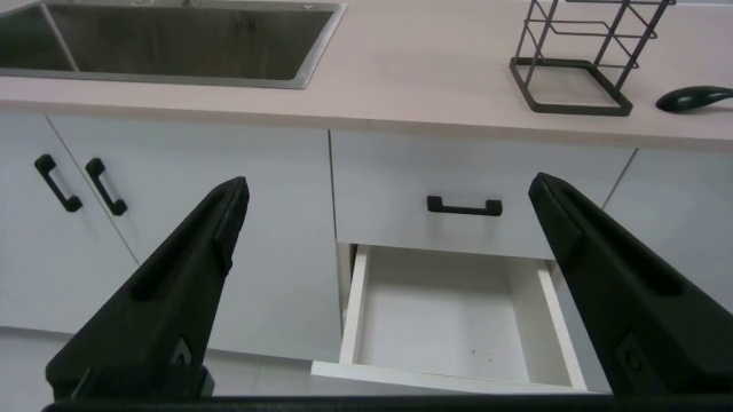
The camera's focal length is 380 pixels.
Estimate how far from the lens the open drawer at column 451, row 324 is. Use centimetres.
68.0 cm.
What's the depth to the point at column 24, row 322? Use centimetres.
87.4 cm.
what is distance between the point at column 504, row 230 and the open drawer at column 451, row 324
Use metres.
0.226 m.
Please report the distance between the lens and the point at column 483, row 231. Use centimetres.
55.2 cm.
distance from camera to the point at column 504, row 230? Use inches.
21.5 in.
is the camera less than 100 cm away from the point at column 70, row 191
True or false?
True.
